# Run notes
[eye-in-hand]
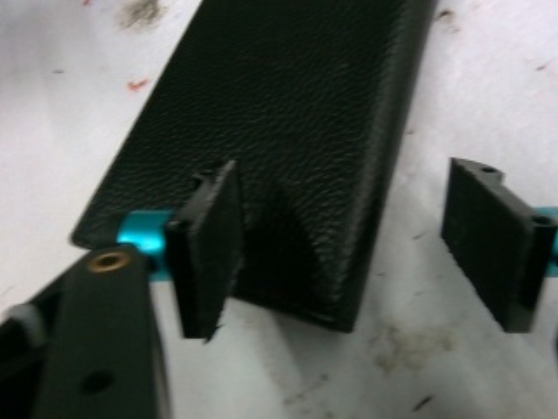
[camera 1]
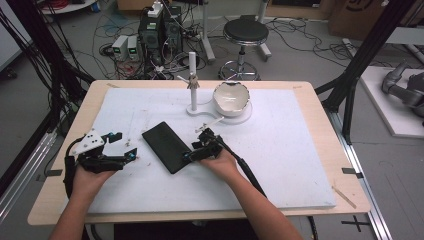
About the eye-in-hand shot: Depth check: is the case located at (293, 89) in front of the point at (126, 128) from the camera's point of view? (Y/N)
Y
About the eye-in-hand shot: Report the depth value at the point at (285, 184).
106 mm
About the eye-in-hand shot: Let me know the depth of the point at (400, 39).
112 mm
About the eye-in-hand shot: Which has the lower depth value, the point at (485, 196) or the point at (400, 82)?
the point at (485, 196)
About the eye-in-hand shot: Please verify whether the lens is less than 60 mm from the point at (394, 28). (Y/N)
N
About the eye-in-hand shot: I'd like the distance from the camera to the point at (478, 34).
124 mm
